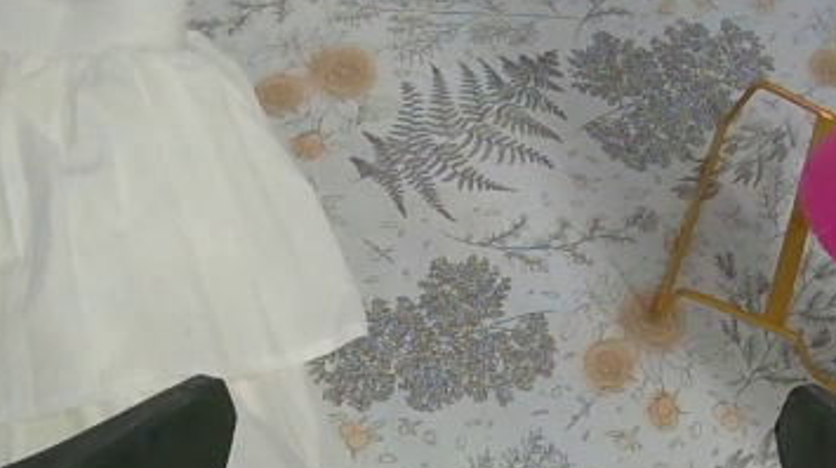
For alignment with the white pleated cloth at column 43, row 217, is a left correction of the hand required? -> yes
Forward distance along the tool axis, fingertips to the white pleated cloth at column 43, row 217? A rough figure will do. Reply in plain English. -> The white pleated cloth at column 43, row 217 lies ahead of the gripper tips, along the gripper axis, by 8 in.
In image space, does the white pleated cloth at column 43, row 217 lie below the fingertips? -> No.
